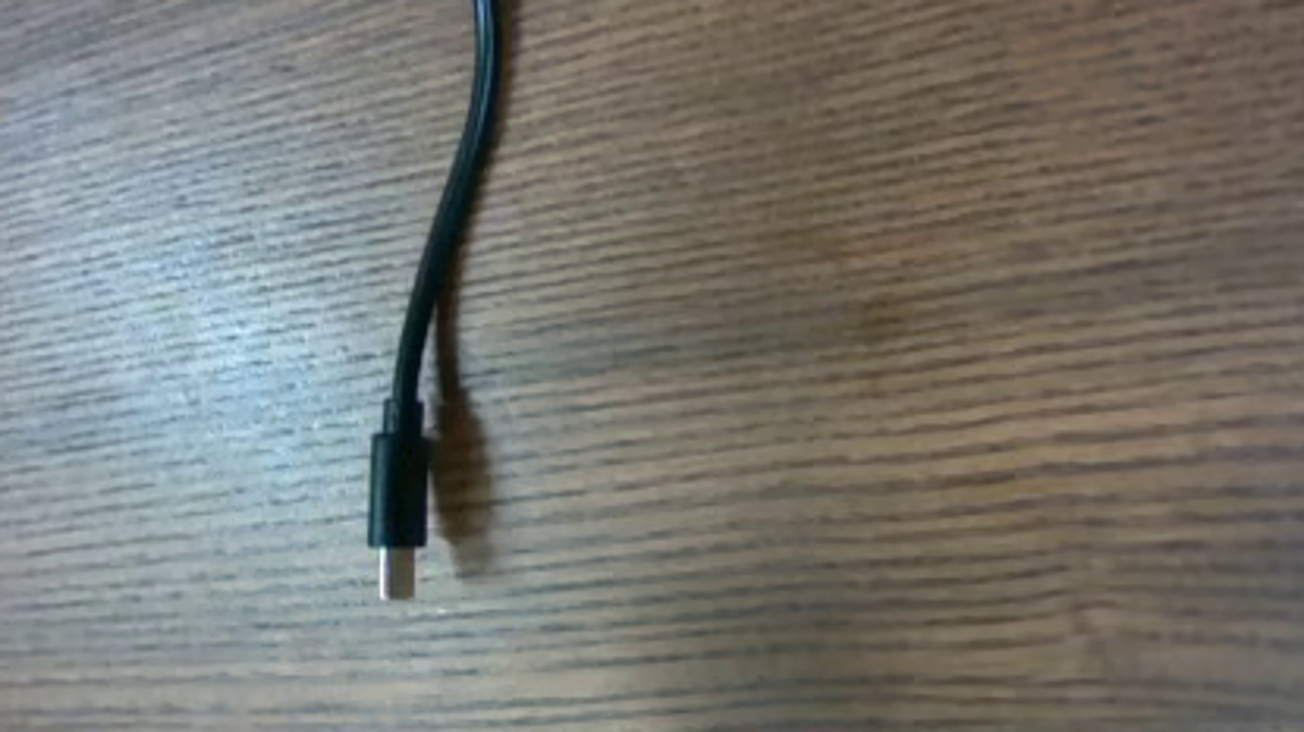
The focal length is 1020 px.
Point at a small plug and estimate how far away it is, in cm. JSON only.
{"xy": [400, 453], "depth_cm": 14.2}
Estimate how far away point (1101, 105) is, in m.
0.117
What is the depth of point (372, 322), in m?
0.149
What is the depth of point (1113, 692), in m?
0.124
